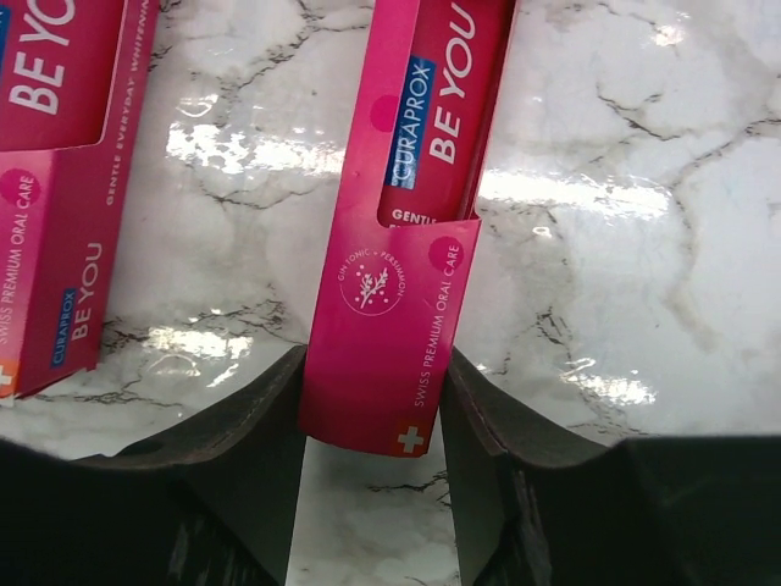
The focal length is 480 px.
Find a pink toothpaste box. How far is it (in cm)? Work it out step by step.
Location: (397, 265)
Opposite edges: (337, 206), (477, 233)
Span in pixels = sqrt((477 - 337)^2 + (233 - 206)^2) = 143 px
True span ≈ 3.4 cm
Depth = focal length * true span / span in pixels = 480 * 3.4 / 143 = 11.4 cm
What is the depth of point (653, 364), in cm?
15.8
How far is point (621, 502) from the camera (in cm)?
3.4
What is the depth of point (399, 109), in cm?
11.1
